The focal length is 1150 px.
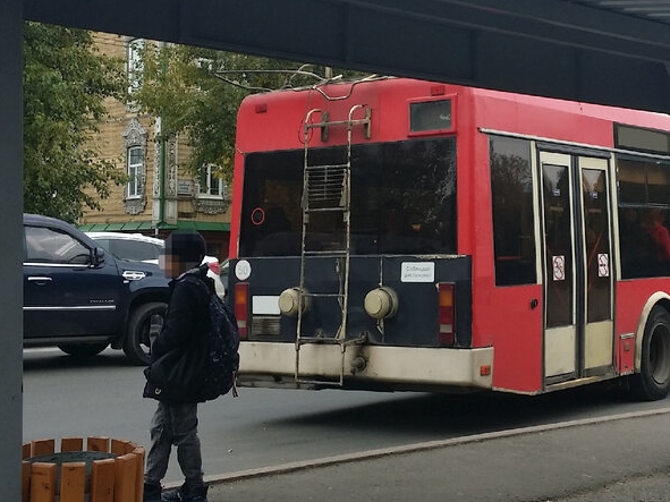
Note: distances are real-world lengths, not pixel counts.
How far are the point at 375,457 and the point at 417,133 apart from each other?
3075 millimetres

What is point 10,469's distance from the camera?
421 cm

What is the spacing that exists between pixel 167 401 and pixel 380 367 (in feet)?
11.4

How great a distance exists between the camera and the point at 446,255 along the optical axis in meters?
9.95

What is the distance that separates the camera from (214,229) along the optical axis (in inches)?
1526

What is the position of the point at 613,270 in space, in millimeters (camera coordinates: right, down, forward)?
(2896, 204, 11761)

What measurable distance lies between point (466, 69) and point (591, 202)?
4331 millimetres

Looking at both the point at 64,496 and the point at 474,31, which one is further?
the point at 474,31

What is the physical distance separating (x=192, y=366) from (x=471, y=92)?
14.0 feet

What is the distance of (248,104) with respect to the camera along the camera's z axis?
11.4 metres

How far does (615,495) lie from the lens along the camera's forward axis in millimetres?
7413

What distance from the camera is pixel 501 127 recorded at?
10283mm

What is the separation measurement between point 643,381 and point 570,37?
6065 millimetres

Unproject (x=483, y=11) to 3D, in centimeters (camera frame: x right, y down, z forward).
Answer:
(88, -143, 675)

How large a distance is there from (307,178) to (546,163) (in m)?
2.29

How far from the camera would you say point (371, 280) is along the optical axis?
33.8 ft

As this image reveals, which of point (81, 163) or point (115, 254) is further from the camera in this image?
point (81, 163)

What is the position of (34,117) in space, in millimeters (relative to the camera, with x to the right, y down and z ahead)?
(-5832, -2621, 22956)

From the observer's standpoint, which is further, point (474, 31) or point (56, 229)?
point (56, 229)

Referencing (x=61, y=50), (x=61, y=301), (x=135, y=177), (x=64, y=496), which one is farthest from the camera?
(x=135, y=177)

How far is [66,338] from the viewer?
15564 millimetres

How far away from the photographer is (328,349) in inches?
412

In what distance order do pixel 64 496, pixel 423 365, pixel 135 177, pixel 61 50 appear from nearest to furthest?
1. pixel 64 496
2. pixel 423 365
3. pixel 61 50
4. pixel 135 177
